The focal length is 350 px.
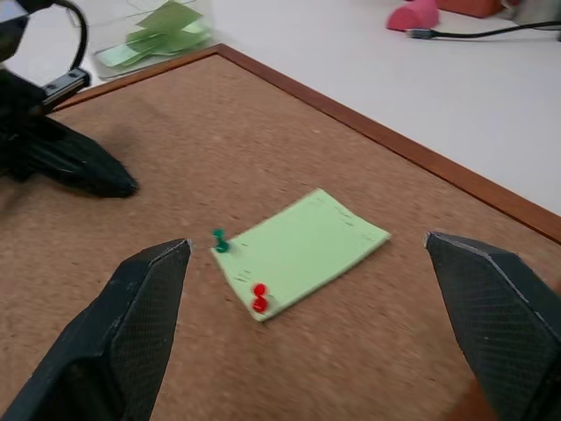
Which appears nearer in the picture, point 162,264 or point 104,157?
point 162,264

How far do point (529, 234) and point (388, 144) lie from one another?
10.1 cm

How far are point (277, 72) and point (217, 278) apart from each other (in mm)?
228

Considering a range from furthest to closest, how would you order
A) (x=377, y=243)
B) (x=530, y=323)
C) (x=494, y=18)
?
(x=494, y=18), (x=377, y=243), (x=530, y=323)

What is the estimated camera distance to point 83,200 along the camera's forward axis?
0.226m

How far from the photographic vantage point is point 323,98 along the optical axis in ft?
0.956

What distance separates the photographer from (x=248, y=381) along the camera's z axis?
0.142 meters

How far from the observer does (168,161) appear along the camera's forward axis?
24.8cm

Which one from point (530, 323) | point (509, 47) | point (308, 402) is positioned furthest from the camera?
point (509, 47)

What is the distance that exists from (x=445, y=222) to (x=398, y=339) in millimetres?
76

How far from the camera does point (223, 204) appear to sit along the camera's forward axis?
8.45 inches

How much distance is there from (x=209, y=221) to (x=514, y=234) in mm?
166

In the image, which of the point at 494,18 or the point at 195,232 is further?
the point at 494,18

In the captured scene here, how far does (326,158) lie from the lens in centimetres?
24.0

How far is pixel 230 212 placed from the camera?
8.24 inches

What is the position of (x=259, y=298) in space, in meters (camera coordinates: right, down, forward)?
(-0.006, 0.040, 0.160)

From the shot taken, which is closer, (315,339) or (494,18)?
(315,339)

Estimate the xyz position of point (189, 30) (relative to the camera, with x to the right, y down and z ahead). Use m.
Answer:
(-0.099, -0.215, 0.406)

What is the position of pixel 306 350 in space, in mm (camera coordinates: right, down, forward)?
(14, 59, 149)

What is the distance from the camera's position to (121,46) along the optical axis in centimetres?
38.6

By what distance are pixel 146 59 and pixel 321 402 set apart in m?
0.406

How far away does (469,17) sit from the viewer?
0.439 meters

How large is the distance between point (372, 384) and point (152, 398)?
0.095m
